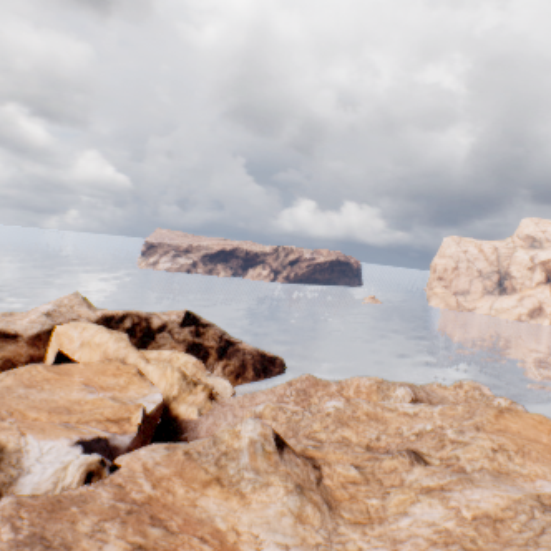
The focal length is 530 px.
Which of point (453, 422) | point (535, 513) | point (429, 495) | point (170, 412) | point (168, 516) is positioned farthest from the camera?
point (170, 412)

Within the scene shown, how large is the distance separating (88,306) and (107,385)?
26.6 metres

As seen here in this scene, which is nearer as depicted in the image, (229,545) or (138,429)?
(229,545)

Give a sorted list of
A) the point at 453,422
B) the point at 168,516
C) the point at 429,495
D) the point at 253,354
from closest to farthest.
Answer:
1. the point at 168,516
2. the point at 429,495
3. the point at 453,422
4. the point at 253,354

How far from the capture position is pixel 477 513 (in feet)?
78.5

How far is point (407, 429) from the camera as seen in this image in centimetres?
3634

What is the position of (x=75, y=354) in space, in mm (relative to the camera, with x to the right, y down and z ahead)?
(-19289, 7304, 55308)

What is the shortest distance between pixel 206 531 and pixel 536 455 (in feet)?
60.4

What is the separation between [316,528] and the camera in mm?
23562

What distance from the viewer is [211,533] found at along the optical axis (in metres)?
22.0

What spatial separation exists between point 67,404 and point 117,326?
26242 millimetres

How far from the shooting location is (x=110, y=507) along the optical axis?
21.5 metres

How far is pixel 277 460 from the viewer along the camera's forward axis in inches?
1042

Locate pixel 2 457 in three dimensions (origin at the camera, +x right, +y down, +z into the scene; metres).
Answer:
(-11.51, 7.52, 25.02)

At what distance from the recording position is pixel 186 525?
21958mm

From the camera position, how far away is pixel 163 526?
21.3 m

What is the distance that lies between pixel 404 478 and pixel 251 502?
8665 millimetres

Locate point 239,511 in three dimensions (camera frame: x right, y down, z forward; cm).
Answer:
(-131, 949, 2364)

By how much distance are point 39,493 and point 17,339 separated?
37.3 m

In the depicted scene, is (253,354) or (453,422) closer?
(453,422)

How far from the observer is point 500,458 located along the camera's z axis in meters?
29.5

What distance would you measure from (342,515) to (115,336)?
3517cm

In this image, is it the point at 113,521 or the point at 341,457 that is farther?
the point at 341,457
